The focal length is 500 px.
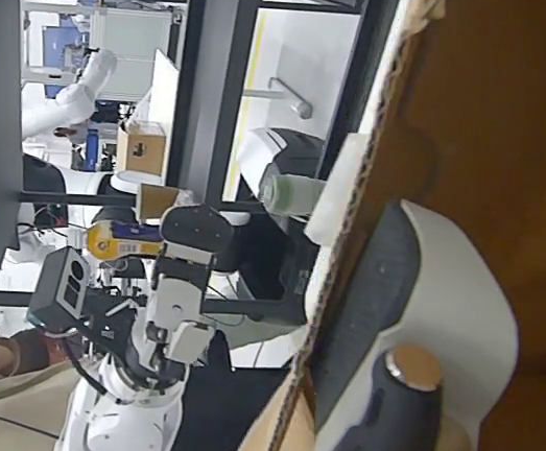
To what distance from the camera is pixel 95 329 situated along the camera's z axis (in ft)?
1.404

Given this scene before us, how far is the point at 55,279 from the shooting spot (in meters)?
0.390

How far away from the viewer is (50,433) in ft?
2.626

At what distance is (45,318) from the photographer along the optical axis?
38.4 centimetres

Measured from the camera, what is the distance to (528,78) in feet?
0.707

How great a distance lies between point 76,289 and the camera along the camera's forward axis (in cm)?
40.5

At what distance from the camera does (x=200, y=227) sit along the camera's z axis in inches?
16.72
